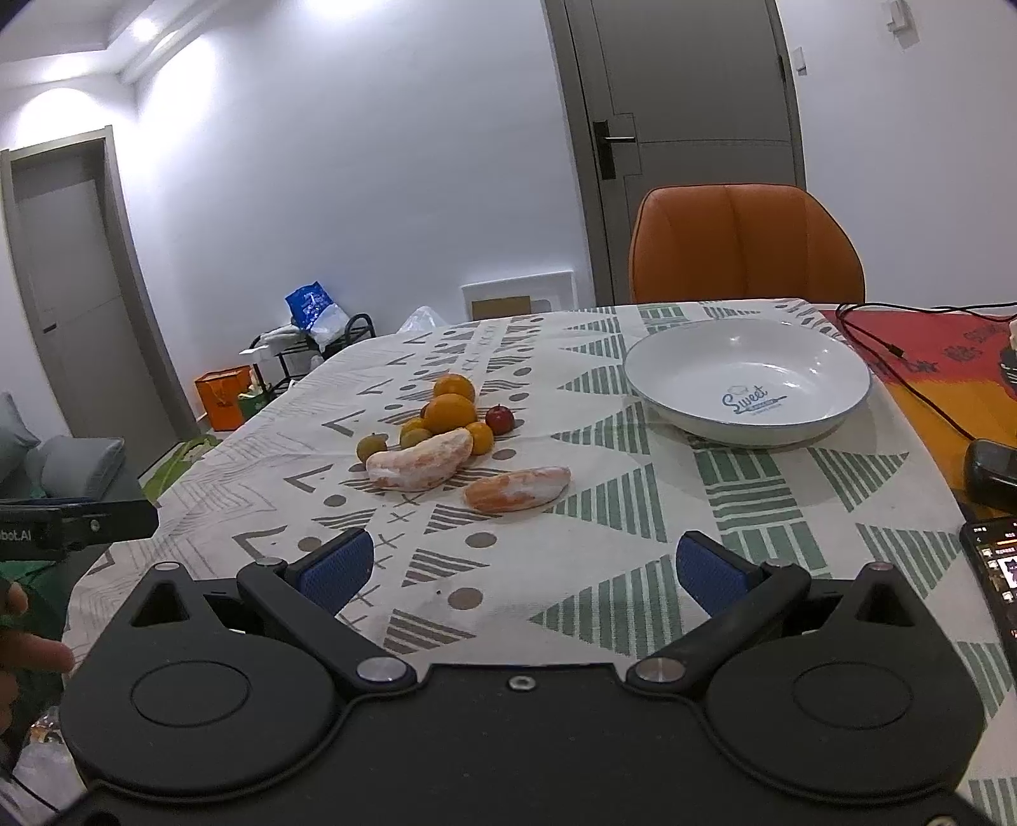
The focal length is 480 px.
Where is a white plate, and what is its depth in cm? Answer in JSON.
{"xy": [754, 382], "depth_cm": 38.2}
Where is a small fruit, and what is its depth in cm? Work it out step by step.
Position in the image: (453, 382)
Endpoints: (435, 384), (474, 389)
Size in the image = sqrt((474 - 435)^2 + (389 - 384)^2) = 39 px
Actual size ≈ 3.6 cm
Distance from the camera = focal length * actual size / size in the image = 480 * 3.6 / 39 = 44.3 cm
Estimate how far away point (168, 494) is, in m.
0.395
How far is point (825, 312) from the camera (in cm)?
52.3
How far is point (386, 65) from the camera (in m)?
1.482
